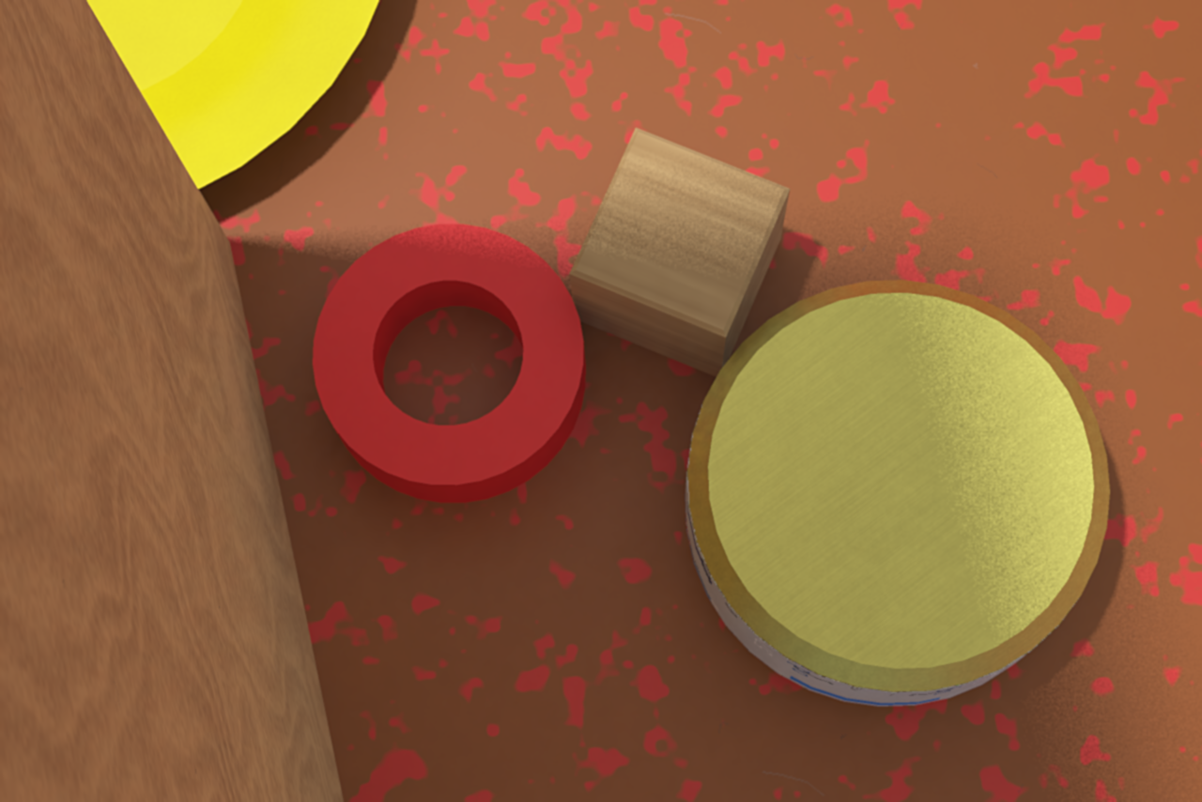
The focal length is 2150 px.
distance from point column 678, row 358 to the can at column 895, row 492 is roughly 2.5 in
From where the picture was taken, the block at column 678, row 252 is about 17.5 in away.
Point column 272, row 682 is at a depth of 15.4 in.
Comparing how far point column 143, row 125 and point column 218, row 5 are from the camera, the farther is point column 218, row 5.
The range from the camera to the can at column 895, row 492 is 16.9 in.
